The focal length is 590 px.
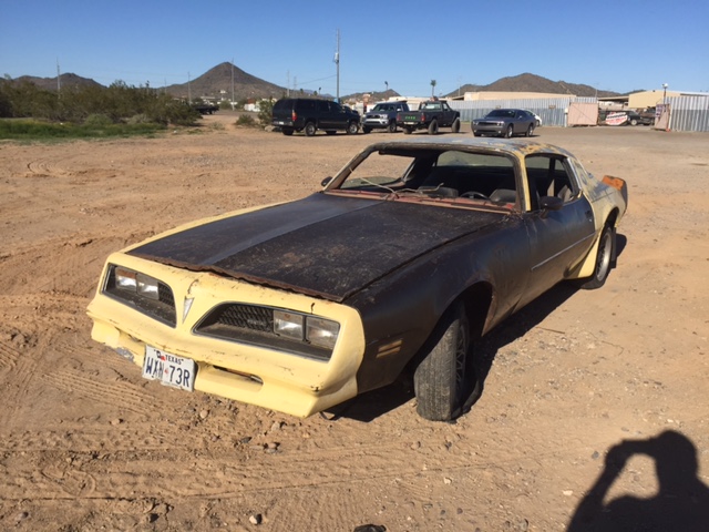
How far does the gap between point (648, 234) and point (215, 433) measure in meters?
6.69

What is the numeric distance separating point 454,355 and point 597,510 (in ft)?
3.07

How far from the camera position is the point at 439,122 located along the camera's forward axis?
99.9 ft

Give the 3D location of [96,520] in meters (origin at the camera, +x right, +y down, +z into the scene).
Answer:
(-1.08, 1.06, 2.47)

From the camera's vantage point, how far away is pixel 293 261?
2965 millimetres

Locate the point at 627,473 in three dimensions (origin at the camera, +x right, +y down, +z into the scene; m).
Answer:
(1.32, 1.00, 2.85)

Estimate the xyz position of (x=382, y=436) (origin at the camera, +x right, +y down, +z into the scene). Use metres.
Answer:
(0.15, 0.90, 3.13)

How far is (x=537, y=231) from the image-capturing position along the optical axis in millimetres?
3926

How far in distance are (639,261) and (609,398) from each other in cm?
350

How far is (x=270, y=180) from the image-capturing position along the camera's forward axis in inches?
461

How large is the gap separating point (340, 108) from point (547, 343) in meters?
26.4

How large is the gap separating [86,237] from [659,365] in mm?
5936

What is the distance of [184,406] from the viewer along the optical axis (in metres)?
3.38

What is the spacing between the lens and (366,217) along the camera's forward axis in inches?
149

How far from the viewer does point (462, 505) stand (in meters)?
2.62

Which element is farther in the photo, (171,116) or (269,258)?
(171,116)

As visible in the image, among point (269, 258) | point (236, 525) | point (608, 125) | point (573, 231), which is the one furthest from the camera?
point (608, 125)

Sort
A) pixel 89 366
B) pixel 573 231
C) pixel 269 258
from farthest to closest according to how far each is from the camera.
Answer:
pixel 573 231 → pixel 89 366 → pixel 269 258

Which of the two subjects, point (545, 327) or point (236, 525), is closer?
point (236, 525)

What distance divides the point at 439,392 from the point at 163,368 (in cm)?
139

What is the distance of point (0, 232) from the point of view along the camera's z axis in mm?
6957

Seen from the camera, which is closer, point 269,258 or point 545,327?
point 269,258

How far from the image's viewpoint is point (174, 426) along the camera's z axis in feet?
10.4
